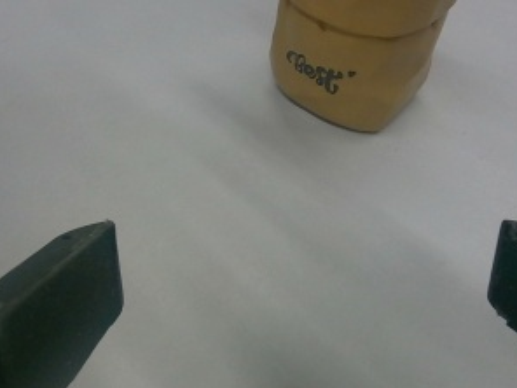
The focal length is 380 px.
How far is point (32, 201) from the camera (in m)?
0.19
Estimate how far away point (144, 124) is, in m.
0.21
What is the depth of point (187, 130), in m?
0.21
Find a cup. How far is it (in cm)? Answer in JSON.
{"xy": [353, 60], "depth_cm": 16.4}
